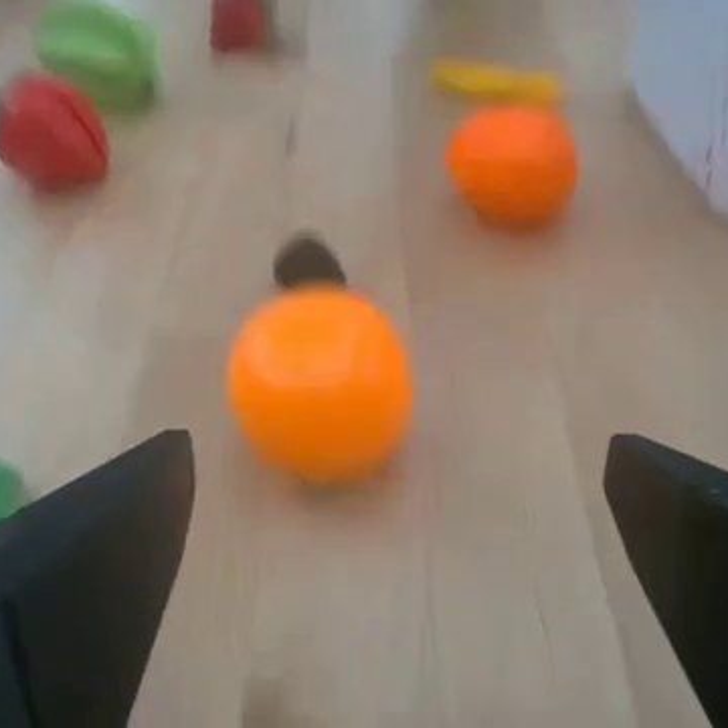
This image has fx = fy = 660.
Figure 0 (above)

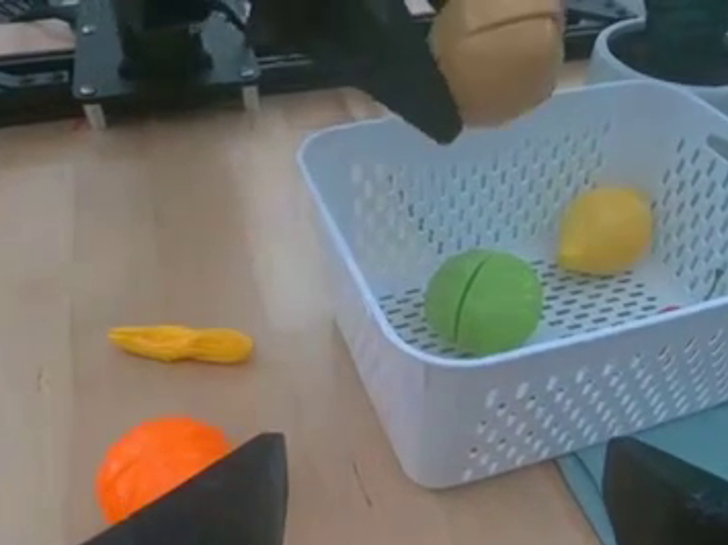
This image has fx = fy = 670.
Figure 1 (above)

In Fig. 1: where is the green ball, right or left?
right
